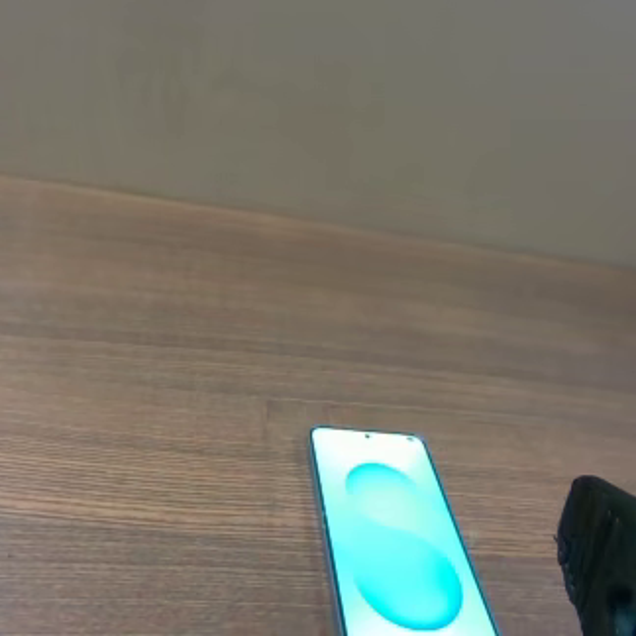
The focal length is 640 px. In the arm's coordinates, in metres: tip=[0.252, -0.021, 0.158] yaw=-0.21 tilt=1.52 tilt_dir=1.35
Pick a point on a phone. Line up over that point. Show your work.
Phone: pixel (401, 558)
Going straight down, the gripper lands: below the picture
Gap right in the picture ≈ 0.100 m
Gap up in the picture ≈ 0.128 m
Picture right, in the arm's axes = (cos(yaw), sin(yaw)) = (cos(-0.21), sin(-0.21)) = (0.978, -0.208)
Picture up, in the arm's axes = (-sin(yaw), cos(yaw)) = (0.208, 0.978)
Move = gap right × picture right + gap up × picture up = 0.100 × (0.978, -0.208) + 0.128 × (0.208, 0.978) = (0.124, 0.104) m
New position = tip + move = (0.252, -0.021) + (0.124, 0.104) = (0.376, 0.083) m
Length of the move = √(0.124² + 0.104²) = 0.162 m
Lined up before moving (within 0.02 m)? 0.162 ≥ 0.02, so no
